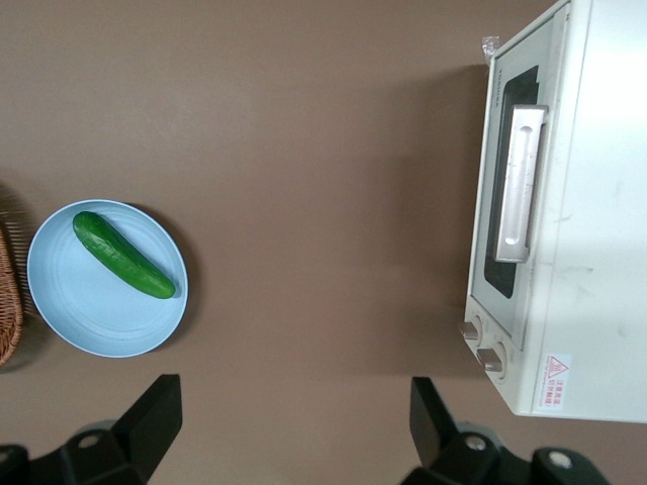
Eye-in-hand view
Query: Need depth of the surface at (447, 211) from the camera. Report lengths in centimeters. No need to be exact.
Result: 52 cm
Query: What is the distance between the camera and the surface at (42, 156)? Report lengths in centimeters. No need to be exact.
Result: 53 cm
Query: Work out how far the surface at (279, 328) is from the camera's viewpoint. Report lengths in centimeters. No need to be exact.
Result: 56 cm
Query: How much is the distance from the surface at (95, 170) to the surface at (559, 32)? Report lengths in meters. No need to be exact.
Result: 0.55 m
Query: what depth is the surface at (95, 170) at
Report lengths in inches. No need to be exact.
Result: 21 in
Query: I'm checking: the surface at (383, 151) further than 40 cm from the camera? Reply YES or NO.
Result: YES
